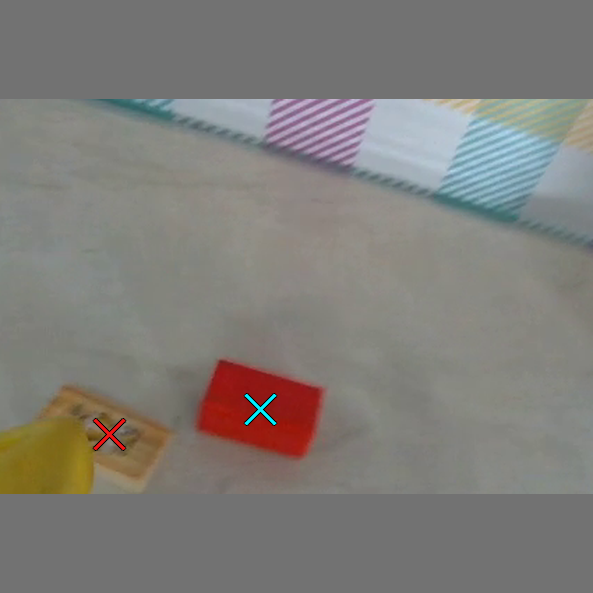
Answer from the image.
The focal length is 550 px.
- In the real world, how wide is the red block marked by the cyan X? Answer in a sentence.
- To fit around the red block marked by the cyan X, the fingers should spread 38mm.
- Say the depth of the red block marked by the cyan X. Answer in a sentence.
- The camera sees the red block marked by the cyan X at a depth of 285mm.
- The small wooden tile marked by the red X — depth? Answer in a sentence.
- The distance from the camera to the small wooden tile marked by the red X is 266mm.
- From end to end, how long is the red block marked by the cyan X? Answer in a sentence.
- End to end, the red block marked by the cyan X spans about 60mm.
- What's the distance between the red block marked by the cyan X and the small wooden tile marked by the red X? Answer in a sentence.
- Going straight from the red block marked by the cyan X to the small wooden tile marked by the red X covers 73mm.
